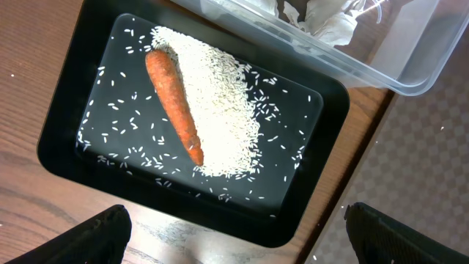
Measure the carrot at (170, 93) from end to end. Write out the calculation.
Actual span ≈ 12.9 cm
Opposite edges: (154, 50), (197, 165)
Span in the image = sqrt((197 - 154)^2 + (165 - 50)^2) = 123 px
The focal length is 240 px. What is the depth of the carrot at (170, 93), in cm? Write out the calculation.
Depth = focal length * actual span / span in the image = 240 * 12.9 / 123 = 25.2 cm
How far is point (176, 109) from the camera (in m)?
0.247
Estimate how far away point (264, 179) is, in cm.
28.3
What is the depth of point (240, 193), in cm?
28.3
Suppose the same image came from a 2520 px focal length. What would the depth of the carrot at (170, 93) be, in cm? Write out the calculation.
Depth = focal length * actual span / span in the image = 2520 * 12.9 / 123 = 264.3 cm
